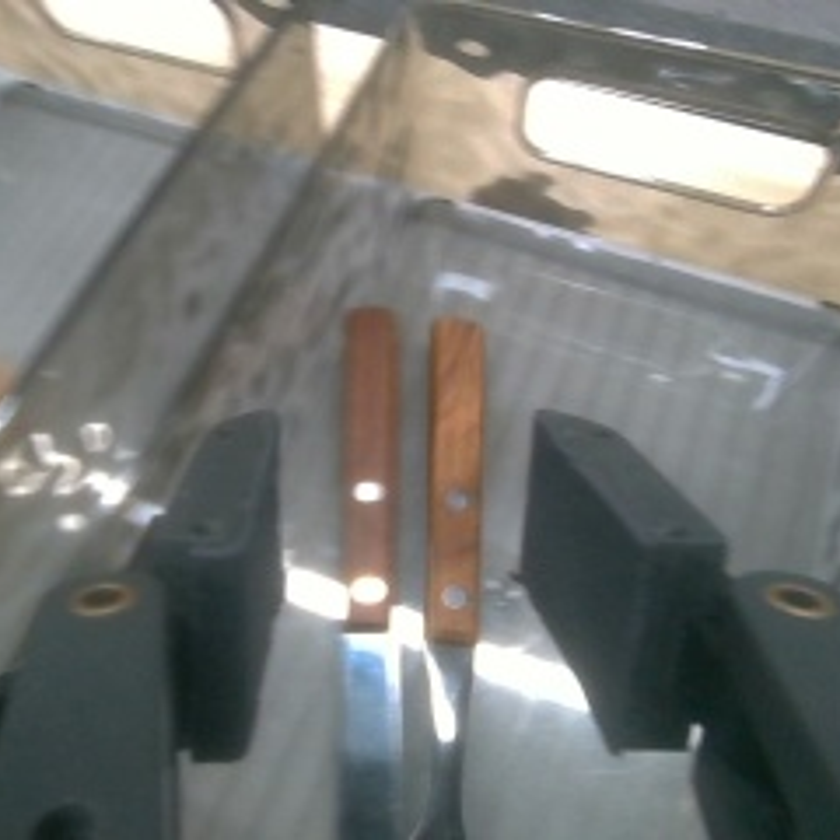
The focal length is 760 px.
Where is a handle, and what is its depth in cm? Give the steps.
Position in the image: (456, 351)
Opposite edges: (452, 642), (459, 320)
Size in the image = sqrt((459 - 452)**2 + (642 - 320)**2) = 322 px
Physical size ~ 9.5 cm
Distance = focal length * physical size / size in the image = 760 * 9.5 / 322 = 22.4 cm
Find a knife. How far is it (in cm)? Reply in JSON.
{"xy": [369, 400], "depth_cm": 22.0}
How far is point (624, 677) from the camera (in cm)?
7.5
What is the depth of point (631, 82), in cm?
20.4
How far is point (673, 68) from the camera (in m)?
0.196
